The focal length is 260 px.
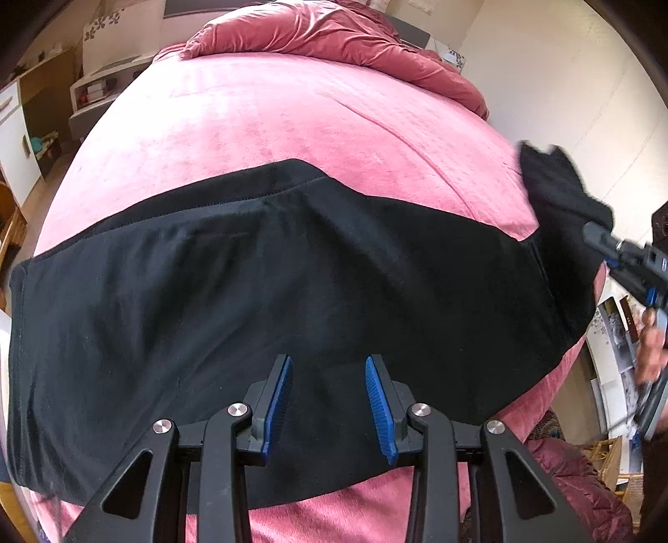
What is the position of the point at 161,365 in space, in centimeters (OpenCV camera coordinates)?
(-9.2, 4.1, 11.8)

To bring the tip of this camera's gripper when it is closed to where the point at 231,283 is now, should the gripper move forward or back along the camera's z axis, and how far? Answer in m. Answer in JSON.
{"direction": "forward", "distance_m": 0.025}

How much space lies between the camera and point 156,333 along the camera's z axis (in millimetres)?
125

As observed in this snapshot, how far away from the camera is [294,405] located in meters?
0.128

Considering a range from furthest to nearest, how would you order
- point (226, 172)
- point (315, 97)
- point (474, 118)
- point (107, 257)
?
point (474, 118) > point (315, 97) > point (226, 172) > point (107, 257)

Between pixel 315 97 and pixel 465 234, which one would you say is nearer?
pixel 465 234

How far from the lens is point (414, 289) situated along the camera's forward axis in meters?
0.188

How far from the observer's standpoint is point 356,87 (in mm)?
510

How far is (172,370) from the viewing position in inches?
4.66

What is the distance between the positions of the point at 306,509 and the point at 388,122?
550 mm

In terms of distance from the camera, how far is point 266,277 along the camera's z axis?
16.4 centimetres

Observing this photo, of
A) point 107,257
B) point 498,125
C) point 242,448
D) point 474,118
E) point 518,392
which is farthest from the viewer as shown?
point 498,125

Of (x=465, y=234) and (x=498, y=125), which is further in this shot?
(x=498, y=125)

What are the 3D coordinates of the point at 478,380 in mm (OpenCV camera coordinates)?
(118, 70, 170)

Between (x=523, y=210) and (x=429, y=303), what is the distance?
44.7 cm

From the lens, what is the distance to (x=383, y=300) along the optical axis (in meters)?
0.176

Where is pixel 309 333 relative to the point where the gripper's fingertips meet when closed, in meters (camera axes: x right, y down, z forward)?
(-0.011, -0.010, 0.021)

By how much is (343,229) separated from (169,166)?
202mm

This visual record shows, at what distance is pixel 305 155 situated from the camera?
26.9 centimetres

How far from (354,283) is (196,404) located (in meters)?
0.124

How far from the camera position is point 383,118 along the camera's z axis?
410 mm

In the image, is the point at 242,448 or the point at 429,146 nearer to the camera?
the point at 242,448

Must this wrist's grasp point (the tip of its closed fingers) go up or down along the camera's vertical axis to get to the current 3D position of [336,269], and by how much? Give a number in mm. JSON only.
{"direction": "up", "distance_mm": 49}

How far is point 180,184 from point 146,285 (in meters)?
0.125

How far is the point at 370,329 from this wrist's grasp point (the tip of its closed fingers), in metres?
0.044

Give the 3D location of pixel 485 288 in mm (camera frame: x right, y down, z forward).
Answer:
(150, -2, 215)

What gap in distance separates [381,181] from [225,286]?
0.708ft
